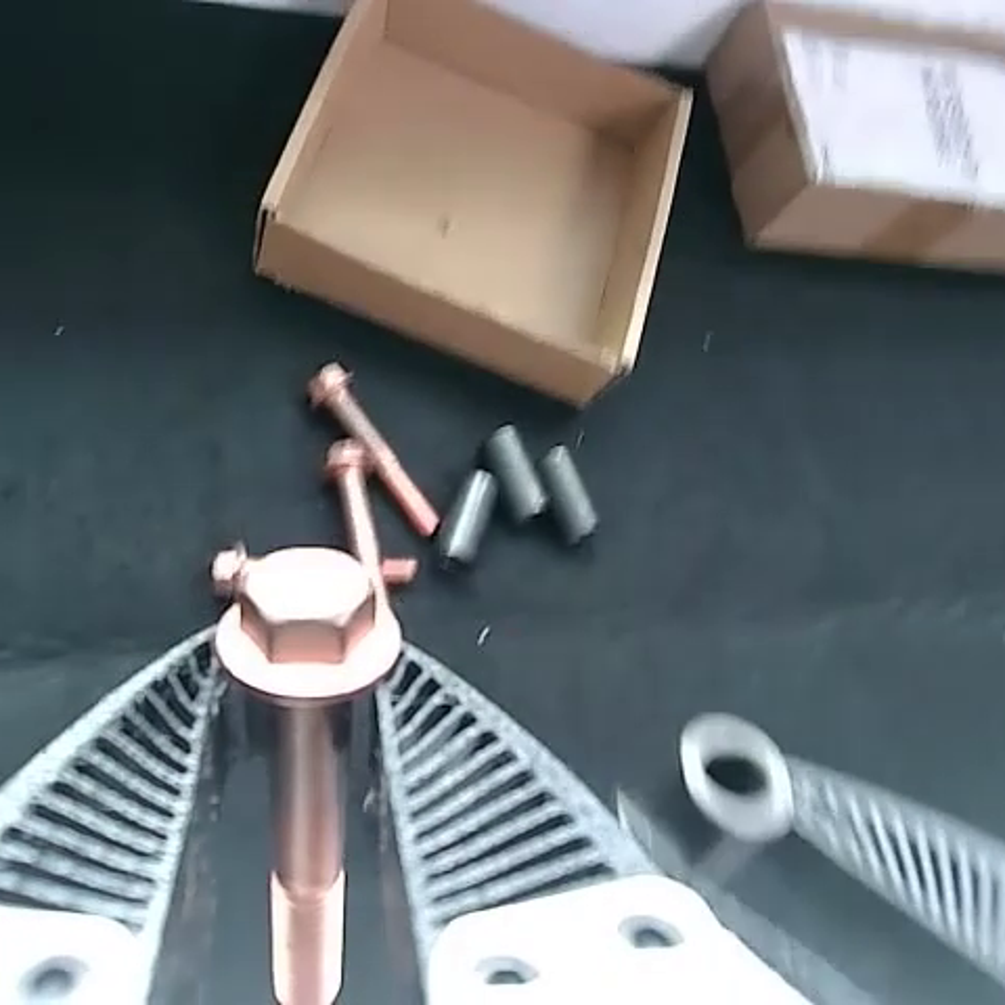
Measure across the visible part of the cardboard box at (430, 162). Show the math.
True size ≈ 15.5 cm
Endpoints: (302, 110), (658, 257)
Size in the image = √((658 − 302)² + (257 − 110)²) = 385 px
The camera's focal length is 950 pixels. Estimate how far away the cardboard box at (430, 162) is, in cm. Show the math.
Distance from the camera = focal length × true size / size in the image = 950 × 15.5 / 385 = 38.2 cm
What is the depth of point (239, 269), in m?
0.38
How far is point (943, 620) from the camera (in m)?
0.41
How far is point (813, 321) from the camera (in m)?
0.45
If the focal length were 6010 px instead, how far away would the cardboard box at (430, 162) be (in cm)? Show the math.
Distance from the camera = focal length × true size / size in the image = 6010 × 15.5 / 385 = 242.0 cm
